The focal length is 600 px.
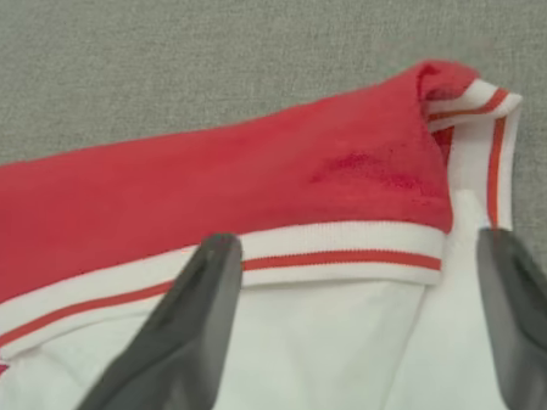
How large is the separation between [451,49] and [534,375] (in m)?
0.176

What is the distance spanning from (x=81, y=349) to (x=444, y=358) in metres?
0.119

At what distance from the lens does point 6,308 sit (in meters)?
0.229

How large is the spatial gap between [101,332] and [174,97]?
109 mm

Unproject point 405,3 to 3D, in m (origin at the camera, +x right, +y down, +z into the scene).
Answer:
(0.056, -0.085, 0.249)

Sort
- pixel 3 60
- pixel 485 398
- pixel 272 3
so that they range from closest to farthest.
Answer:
pixel 485 398, pixel 272 3, pixel 3 60

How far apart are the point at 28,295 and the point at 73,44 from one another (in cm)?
14.2

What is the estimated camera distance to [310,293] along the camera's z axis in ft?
0.616

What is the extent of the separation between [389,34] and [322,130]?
0.074 metres

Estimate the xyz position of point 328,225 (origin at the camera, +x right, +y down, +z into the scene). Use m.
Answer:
(0.017, 0.007, 0.186)

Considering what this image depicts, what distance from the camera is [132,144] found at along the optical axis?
0.819 feet

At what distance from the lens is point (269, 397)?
182 millimetres

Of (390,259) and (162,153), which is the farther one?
(162,153)

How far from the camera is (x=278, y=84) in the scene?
251 mm

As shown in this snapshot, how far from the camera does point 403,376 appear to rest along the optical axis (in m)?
0.174

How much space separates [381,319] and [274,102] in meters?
0.108

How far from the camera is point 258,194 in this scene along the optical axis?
0.652ft

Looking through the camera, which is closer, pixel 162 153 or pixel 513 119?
pixel 513 119

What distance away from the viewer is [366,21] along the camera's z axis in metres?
0.251

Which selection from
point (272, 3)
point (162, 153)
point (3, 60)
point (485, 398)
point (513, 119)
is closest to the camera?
point (485, 398)

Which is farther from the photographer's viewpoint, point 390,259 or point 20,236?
point 20,236

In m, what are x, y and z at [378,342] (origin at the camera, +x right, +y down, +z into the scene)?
(0.031, 0.041, 0.175)

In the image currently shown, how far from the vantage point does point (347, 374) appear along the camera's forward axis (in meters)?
0.176
